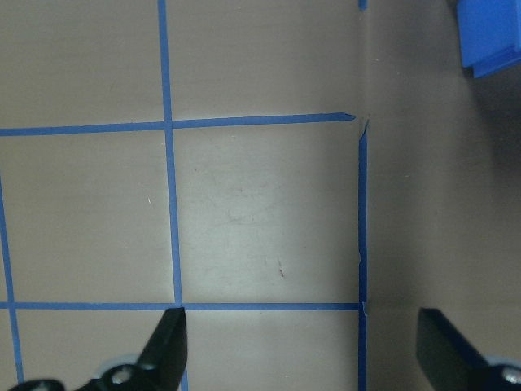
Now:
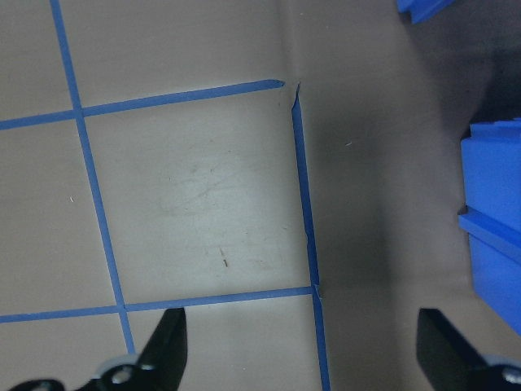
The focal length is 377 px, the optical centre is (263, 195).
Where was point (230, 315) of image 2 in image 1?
[280, 323]
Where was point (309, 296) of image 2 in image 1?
[356, 312]
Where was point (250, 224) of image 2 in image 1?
[309, 239]
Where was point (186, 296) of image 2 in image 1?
[240, 300]
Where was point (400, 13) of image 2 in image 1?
[463, 68]
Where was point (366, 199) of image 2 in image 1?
[418, 227]
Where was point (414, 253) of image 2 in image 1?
[458, 282]
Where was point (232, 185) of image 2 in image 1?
[297, 202]
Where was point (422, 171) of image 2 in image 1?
[471, 207]
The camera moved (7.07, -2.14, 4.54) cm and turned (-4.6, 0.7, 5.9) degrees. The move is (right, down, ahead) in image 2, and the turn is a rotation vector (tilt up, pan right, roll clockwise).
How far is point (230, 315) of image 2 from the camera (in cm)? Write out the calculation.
In image 1: (280, 323)
Lens distortion: small
Without the rotation = (280, 323) rotated by (4.6, -0.7, -5.9) degrees = (286, 288)
Disparity in x = 286 - 230 = 56 px
Pixels from centre = 286 - 263 = 23 px
Depth = (focal length · move right - pixels from centre · move ahead) / disparity = (377 · 7.07 - 23 · 4.54) / 56 = (2665.39 - 104.42) / 56 = 2560.97 / 56 = 45.7 cm
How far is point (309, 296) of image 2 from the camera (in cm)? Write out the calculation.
In image 1: (356, 312)
Lens distortion: small
Without the rotation = (356, 312) rotated by (4.6, -0.7, -5.9) degrees = (359, 270)
Disparity in x = 359 - 309 = 50 px
Pixels from centre = 359 - 263 = 96 px
Depth = (focal length · move right - pixels from centre · move ahead) / disparity = (377 · 7.07 - 96 · 4.54) / 50 = (2665.39 - 435.84) / 50 = 2229.55 / 50 = 44.6 cm
